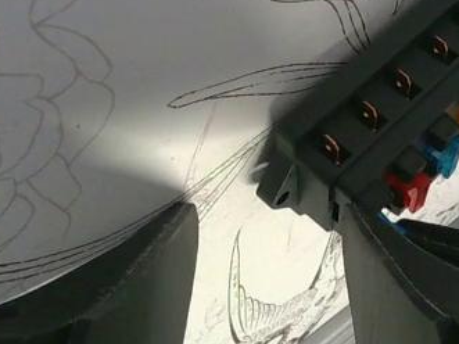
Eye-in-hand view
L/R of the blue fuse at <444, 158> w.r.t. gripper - right
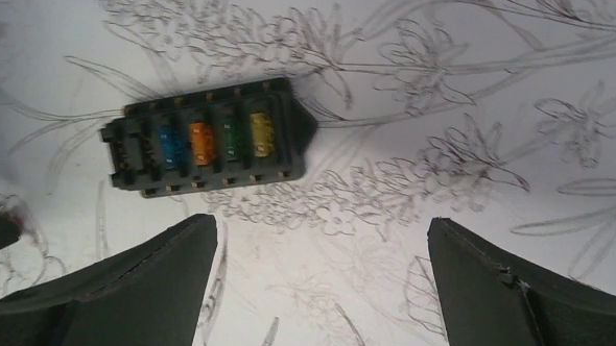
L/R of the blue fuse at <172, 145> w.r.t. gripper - left
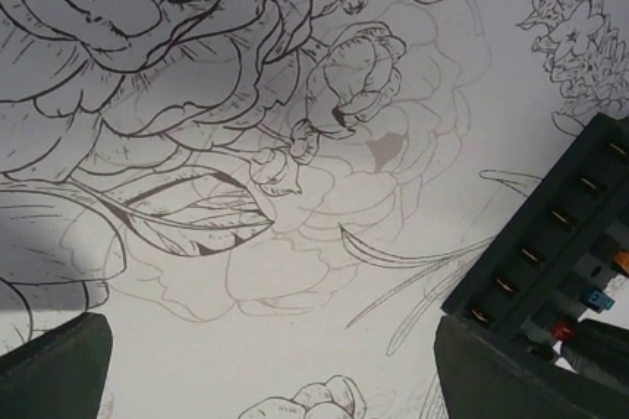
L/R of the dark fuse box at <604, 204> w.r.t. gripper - right
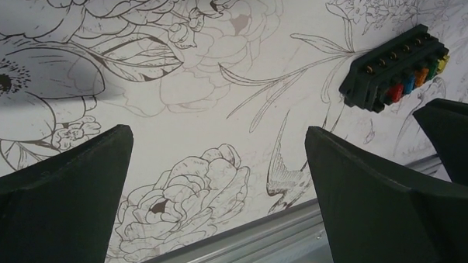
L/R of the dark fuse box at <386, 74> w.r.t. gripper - right
